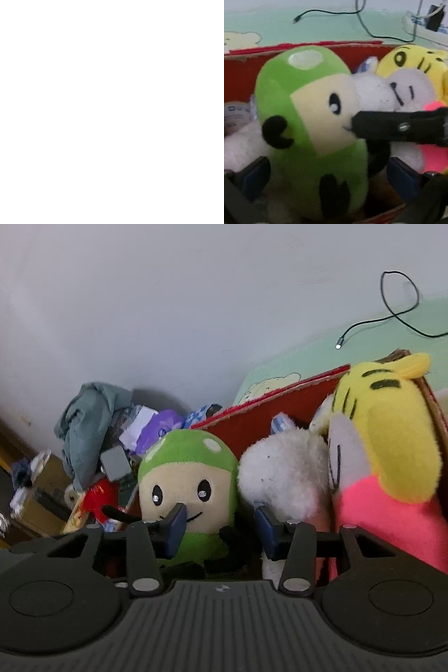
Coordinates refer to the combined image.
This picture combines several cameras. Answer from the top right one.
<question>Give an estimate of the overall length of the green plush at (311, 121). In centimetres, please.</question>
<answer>Approximately 11.9 cm.</answer>
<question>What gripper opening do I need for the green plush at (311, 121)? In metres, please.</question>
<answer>Approximately 0.052 m.</answer>
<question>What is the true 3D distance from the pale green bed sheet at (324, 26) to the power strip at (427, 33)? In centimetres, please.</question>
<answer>Approximately 29.4 cm.</answer>
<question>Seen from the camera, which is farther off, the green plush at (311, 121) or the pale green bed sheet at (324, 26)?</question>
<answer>The pale green bed sheet.</answer>
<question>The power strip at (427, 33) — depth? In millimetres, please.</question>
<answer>Approximately 616 mm.</answer>
